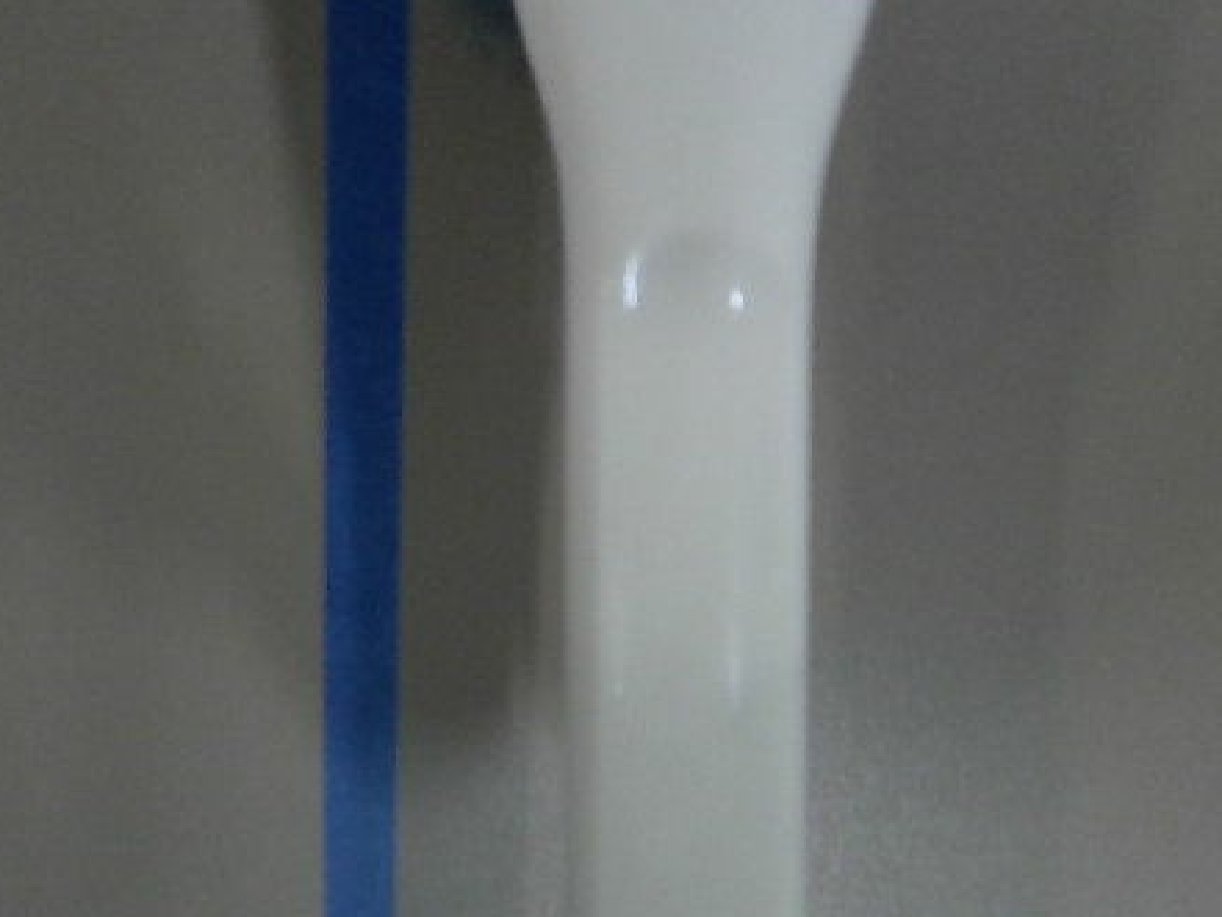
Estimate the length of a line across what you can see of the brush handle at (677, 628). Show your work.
Physical size ≈ 2.0 cm
Opposite edges: (568, 627), (804, 630)
Size in the image = √((804 - 568)² + (630 - 627)²) = 236 px
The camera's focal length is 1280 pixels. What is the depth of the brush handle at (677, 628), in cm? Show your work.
Depth = focal length × physical size / size in the image = 1280 × 2.0 / 236 = 10.8 cm
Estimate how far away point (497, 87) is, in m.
0.16
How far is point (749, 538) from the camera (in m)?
0.10
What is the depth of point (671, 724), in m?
0.11
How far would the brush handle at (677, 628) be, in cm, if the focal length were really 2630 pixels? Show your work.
Depth = focal length × physical size / size in the image = 2630 × 2.0 / 236 = 22.3 cm
